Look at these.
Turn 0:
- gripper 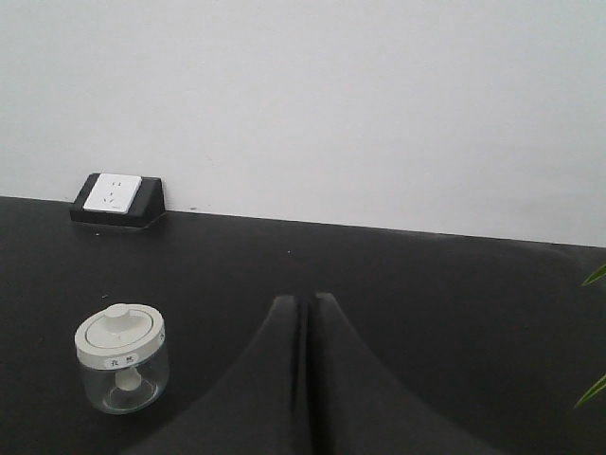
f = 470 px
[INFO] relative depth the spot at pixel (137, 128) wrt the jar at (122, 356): 0.451 meters
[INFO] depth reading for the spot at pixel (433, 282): 0.695 meters
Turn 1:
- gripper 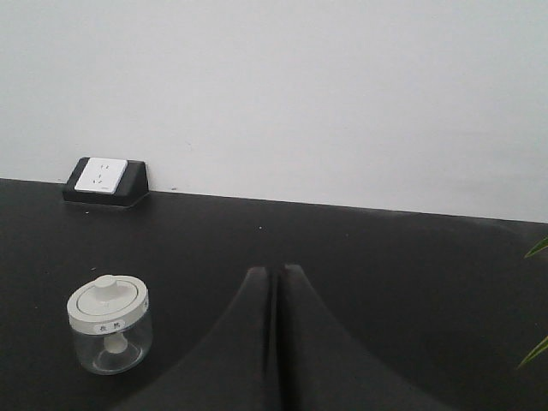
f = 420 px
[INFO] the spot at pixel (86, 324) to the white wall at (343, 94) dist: 0.568 meters
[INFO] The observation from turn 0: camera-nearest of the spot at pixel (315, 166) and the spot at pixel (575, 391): the spot at pixel (575, 391)
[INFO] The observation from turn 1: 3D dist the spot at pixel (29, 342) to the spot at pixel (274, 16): 0.615 meters
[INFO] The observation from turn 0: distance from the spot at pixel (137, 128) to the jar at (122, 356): 0.555 meters
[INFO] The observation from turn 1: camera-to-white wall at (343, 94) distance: 0.779 meters
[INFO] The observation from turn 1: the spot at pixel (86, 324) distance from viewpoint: 0.421 meters
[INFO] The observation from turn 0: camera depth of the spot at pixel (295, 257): 0.755 meters
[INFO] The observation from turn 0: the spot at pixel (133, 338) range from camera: 0.438 meters
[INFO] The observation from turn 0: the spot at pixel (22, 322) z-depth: 0.595 meters
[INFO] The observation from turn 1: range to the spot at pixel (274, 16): 0.743 meters
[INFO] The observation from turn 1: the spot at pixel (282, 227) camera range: 0.772 meters
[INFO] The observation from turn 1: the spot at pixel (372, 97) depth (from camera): 0.772 meters
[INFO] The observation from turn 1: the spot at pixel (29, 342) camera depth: 0.504 meters
